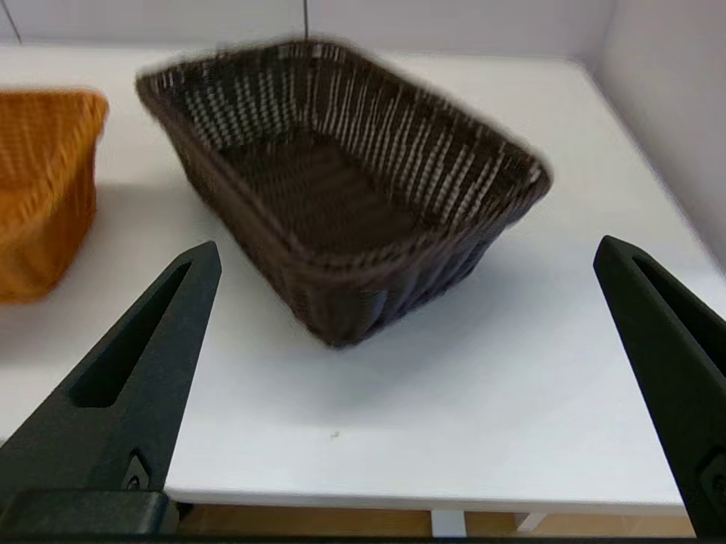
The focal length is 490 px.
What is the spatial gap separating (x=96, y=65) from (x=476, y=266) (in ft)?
1.974

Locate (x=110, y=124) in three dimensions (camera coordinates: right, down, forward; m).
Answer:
(-0.297, -0.175, 0.545)

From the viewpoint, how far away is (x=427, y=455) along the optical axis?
0.307 metres

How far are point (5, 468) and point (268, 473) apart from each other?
0.241 meters

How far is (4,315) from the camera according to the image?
1.104 feet

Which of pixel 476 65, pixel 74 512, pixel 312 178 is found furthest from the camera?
pixel 476 65

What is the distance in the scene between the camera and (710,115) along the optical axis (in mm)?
566

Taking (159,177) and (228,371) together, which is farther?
(159,177)

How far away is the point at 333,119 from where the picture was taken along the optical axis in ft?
1.784

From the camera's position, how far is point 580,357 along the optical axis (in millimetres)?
382

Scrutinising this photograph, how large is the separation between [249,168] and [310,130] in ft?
0.331

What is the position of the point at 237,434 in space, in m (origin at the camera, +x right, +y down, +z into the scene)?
(-0.079, 0.103, 0.298)

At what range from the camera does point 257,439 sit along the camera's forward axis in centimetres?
29.9

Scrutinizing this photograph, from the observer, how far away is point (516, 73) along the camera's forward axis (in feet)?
2.547

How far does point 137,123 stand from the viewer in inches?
21.57

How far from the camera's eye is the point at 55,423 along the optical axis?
6.9 cm

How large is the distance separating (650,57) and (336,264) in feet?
2.074

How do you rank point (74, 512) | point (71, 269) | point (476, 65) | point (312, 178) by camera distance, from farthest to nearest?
1. point (476, 65)
2. point (312, 178)
3. point (71, 269)
4. point (74, 512)

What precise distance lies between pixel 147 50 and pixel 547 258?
650 mm

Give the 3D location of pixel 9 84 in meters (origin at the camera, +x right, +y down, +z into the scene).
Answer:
(-0.475, -0.256, 0.597)

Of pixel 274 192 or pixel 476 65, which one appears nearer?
pixel 274 192

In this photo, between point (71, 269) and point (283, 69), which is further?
point (283, 69)

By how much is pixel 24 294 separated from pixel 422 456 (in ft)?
1.039
